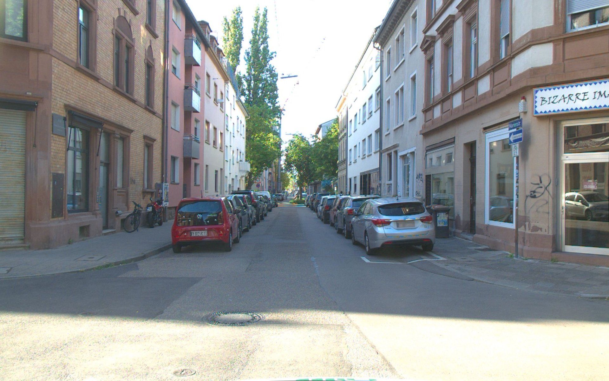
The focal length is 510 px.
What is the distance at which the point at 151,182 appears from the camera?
22.8m

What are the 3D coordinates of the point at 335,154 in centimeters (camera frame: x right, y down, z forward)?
(346, -418, 6864)

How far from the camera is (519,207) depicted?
12.4 meters

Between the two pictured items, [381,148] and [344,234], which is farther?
[381,148]

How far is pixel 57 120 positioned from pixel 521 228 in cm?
1211

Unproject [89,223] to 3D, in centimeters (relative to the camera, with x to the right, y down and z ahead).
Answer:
(-659, 103, 1533)

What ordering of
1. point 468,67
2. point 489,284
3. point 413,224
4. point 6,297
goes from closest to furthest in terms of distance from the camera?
point 6,297 → point 489,284 → point 413,224 → point 468,67

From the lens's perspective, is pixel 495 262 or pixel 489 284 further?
pixel 495 262

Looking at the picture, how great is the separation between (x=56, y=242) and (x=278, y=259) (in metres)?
5.79

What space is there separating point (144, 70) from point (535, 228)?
53.4 feet

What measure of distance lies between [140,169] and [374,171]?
61.3 ft

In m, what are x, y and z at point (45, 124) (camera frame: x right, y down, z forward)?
(-6.60, -1.50, 12.80)

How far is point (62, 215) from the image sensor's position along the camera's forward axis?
13.6 meters

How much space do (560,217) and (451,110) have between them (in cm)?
718

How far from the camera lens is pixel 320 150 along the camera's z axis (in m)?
68.4

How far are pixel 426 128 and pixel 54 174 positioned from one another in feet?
47.0

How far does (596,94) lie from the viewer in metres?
11.1

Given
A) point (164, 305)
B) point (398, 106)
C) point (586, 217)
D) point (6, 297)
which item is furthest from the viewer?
point (398, 106)

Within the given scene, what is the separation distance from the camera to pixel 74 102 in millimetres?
14356

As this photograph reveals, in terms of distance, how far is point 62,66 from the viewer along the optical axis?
1356 centimetres

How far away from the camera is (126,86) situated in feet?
62.8

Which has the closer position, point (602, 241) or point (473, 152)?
point (602, 241)

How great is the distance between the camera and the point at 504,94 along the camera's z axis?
13618mm
